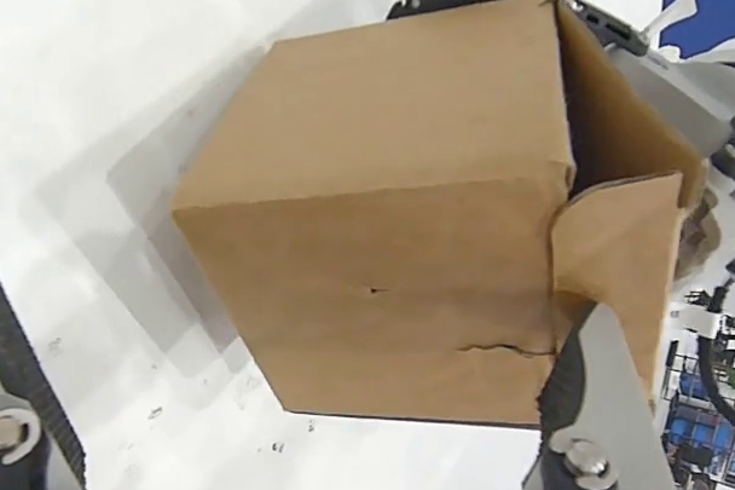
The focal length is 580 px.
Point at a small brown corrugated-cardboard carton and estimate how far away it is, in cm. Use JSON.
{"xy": [404, 209], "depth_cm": 11.4}
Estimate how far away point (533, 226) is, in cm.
11.0
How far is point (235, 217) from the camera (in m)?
0.125
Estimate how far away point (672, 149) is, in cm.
10.5
